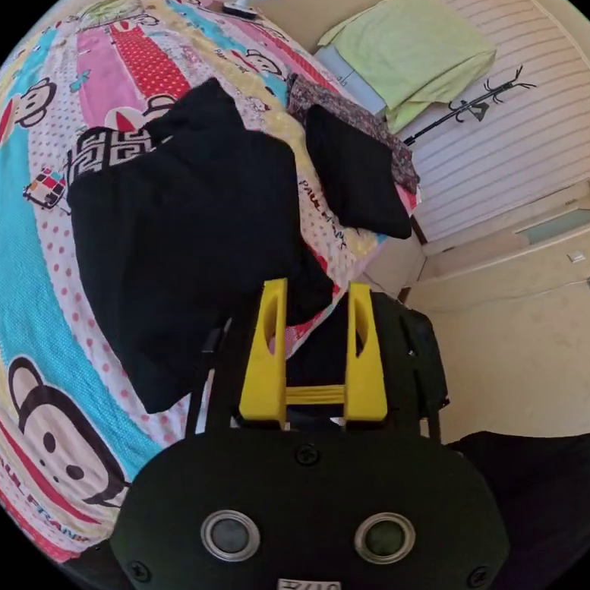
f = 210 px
Of the spot at (465, 140) and the spot at (358, 172), the one with the larger depth is the spot at (465, 140).
The distance separating the spot at (358, 172) and the spot at (433, 197) is roughly 2.4m.
Looking through the camera, the spot at (453, 305) is about 1.2m away.
Between the spot at (465, 140) and the spot at (453, 305), the distance is 1.8m.
Looking at the spot at (402, 224) and the spot at (456, 250), the camera sits closer to the spot at (402, 224).
